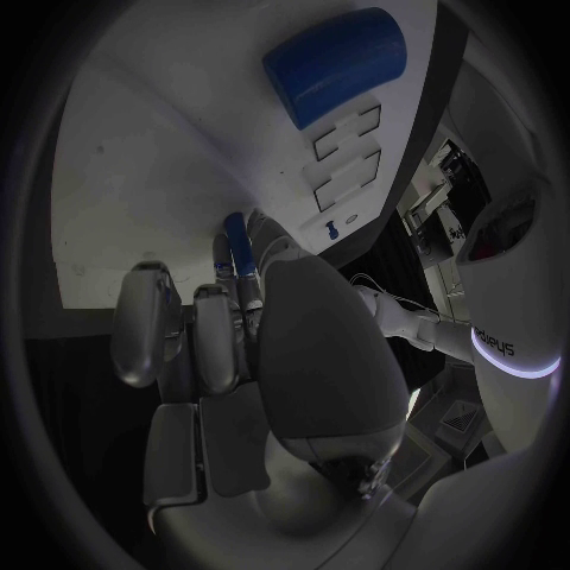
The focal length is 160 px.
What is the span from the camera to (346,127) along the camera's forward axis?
0.274 ft

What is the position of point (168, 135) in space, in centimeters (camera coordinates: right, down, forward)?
(-5.0, -5.3, 4.8)

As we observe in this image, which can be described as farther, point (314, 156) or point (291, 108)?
point (314, 156)

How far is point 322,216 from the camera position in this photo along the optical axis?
19.6cm

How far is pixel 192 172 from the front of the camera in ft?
0.232

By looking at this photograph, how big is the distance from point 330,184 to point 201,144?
0.101 metres

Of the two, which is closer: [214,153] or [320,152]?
[214,153]

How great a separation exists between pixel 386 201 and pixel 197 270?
0.337 m

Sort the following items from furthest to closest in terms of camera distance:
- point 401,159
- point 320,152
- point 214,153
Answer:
point 401,159
point 320,152
point 214,153

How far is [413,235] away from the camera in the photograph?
1150 millimetres

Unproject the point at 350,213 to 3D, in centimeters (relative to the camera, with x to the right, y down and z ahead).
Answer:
(10.6, -8.7, 22.0)

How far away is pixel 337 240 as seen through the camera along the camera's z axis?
321 millimetres

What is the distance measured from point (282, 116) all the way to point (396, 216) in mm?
1545

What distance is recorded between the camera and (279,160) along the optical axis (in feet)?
0.344

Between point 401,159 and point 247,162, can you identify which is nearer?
point 247,162

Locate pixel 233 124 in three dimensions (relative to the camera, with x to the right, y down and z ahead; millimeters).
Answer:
(-26, -71, 69)

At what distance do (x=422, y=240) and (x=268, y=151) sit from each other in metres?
1.685

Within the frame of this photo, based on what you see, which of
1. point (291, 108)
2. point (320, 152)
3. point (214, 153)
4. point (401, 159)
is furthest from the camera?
point (401, 159)

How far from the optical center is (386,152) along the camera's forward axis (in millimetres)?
132

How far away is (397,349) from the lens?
1175 millimetres

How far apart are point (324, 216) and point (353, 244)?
0.271 meters

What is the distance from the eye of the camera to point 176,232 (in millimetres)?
98

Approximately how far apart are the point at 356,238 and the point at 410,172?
20.0cm
